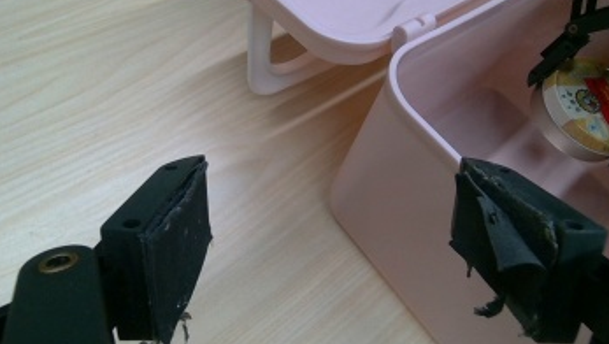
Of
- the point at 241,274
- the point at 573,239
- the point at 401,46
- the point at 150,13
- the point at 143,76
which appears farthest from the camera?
the point at 150,13

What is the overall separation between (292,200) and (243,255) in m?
0.048

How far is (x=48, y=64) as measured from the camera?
27.0 centimetres

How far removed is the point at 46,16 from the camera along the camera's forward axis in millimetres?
289

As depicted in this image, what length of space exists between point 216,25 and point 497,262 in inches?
11.79

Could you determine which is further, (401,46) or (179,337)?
(179,337)

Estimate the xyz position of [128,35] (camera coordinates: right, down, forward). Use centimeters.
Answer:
(-13.8, -10.7, 29.5)

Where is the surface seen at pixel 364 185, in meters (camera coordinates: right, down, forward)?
(0.031, 0.007, 0.202)

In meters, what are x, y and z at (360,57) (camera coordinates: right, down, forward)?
(0.025, -0.052, 0.170)

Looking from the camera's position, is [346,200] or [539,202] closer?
[539,202]

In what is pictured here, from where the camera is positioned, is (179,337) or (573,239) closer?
(573,239)

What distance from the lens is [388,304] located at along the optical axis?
0.236 metres

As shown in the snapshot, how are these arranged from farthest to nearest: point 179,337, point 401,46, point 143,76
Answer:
point 143,76, point 179,337, point 401,46

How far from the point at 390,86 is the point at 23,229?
0.715 feet

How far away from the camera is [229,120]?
0.905ft

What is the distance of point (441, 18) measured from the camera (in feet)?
0.600

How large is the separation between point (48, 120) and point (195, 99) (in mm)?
97

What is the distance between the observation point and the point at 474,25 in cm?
19.1

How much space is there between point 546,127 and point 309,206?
0.548 ft

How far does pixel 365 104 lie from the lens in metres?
0.307

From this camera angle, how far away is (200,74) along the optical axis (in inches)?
11.42

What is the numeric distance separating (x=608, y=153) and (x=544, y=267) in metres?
0.228

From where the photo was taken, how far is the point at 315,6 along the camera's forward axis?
0.688 feet
